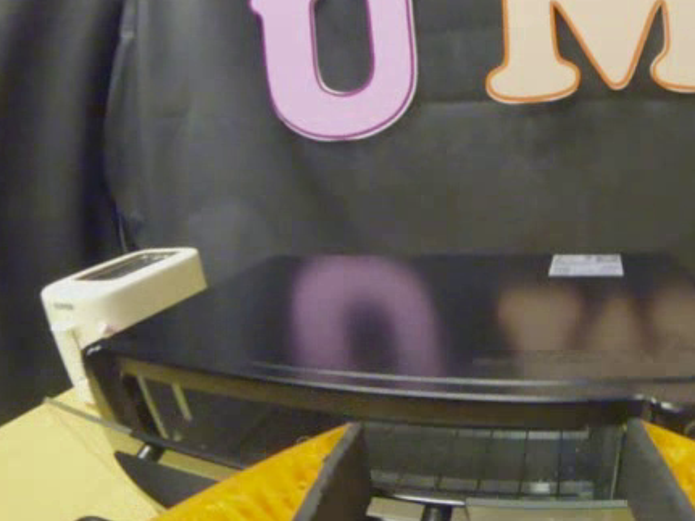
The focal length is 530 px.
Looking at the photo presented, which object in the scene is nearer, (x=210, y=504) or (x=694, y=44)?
(x=210, y=504)

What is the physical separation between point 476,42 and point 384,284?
1.374ft

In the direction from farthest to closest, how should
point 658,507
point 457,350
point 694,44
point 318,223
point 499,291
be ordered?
1. point 318,223
2. point 694,44
3. point 499,291
4. point 457,350
5. point 658,507

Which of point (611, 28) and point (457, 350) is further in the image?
point (611, 28)

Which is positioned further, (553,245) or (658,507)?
(553,245)

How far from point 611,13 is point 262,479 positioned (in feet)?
2.016

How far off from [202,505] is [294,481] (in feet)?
0.082

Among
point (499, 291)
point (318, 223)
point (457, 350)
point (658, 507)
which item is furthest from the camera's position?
point (318, 223)

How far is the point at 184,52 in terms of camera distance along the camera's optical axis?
797 mm

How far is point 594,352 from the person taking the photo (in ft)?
0.630

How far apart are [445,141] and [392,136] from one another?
7.3cm

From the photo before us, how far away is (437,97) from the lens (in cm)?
61.8

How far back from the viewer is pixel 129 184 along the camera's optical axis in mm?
926

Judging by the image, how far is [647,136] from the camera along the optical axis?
517 mm

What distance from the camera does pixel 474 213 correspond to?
64.5cm

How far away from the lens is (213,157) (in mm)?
821

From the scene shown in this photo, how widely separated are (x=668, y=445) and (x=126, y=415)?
26.1 centimetres

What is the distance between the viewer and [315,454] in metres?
0.135

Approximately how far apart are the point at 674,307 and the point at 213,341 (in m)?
0.233

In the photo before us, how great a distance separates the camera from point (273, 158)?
30.27 inches

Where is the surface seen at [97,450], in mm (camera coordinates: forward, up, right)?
(472, -221, -277)

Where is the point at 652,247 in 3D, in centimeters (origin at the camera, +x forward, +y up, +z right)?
(55.4, 1.5, 36.0)

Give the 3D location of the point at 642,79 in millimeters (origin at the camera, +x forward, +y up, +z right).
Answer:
(498, 239, 324)
